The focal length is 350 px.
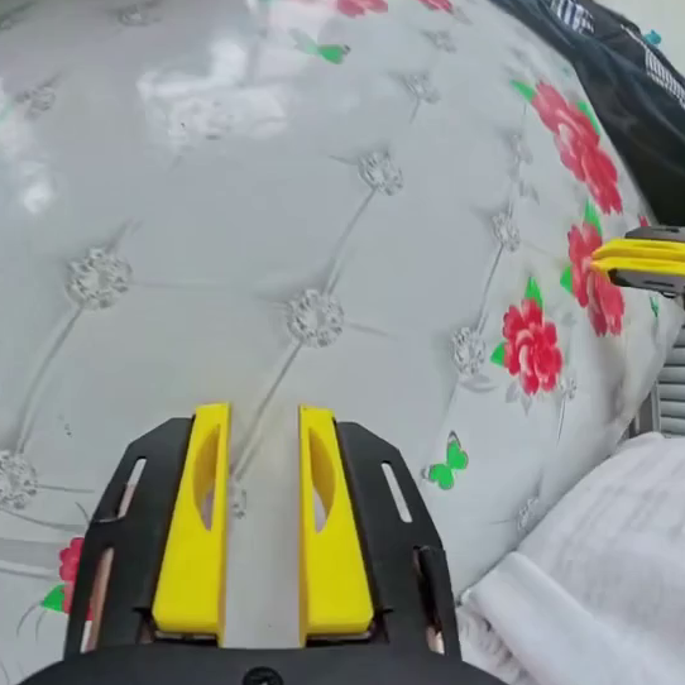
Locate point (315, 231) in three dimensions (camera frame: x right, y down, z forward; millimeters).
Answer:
(-14, -64, 202)

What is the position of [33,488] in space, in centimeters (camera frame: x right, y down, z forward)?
(-14.9, 6.6, 11.9)

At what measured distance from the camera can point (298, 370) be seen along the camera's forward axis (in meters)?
0.19

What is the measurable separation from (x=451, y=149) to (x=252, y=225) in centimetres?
18.2

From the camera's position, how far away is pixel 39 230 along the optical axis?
137 mm

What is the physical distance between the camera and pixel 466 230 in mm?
254

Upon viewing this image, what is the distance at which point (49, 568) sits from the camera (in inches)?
4.47

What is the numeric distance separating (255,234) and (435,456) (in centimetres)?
16.8

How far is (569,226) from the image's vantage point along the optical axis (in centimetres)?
32.4

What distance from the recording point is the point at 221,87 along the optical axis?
0.19 m

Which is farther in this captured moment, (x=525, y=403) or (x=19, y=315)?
(x=525, y=403)

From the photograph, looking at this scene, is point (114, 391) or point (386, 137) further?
point (386, 137)

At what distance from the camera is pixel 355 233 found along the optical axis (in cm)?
21.3

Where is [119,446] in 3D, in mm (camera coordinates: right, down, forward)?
(-106, 47, 142)

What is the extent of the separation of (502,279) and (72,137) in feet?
0.98

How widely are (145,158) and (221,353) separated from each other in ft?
0.39

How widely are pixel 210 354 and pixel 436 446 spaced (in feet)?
0.48

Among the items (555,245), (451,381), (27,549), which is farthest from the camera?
(555,245)

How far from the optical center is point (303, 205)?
0.20 metres

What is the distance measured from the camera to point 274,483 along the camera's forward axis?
0.560 feet

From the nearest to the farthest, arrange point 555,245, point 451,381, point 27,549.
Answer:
point 27,549, point 451,381, point 555,245

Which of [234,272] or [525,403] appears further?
[525,403]

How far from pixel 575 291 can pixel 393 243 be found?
0.21m
